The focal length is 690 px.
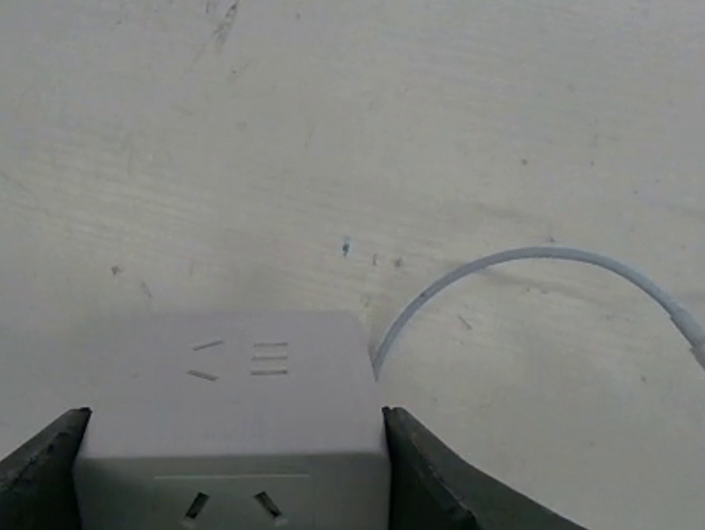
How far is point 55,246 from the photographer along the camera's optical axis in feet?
0.737

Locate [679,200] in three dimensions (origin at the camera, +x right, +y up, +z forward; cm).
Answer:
(11.0, 2.2, 24.9)

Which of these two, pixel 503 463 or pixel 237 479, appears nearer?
pixel 237 479

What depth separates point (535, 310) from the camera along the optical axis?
0.241 metres

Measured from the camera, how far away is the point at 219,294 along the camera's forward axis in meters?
0.229

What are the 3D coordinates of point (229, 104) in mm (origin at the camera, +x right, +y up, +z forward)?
(-42, 54, 234)

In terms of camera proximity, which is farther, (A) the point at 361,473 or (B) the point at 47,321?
(B) the point at 47,321

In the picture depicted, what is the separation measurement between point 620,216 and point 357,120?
0.312 feet

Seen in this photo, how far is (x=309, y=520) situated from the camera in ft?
0.404

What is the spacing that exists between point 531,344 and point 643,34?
113 mm

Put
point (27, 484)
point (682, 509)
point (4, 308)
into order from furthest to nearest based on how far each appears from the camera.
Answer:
point (682, 509) > point (4, 308) > point (27, 484)

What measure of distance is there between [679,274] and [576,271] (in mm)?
35

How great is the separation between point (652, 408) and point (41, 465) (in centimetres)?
20.5

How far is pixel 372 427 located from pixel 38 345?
14.4 centimetres

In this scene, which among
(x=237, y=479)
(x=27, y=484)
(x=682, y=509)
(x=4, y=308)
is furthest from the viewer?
(x=682, y=509)

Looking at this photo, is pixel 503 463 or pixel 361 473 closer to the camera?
pixel 361 473

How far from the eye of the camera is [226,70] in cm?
23.5

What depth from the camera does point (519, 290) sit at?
0.789 ft

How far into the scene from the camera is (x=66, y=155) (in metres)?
0.227

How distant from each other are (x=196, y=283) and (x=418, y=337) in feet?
0.252

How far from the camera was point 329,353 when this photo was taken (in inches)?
5.97

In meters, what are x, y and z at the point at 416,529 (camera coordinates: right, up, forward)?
(0.010, -0.043, 0.112)

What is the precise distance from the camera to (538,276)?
241 millimetres
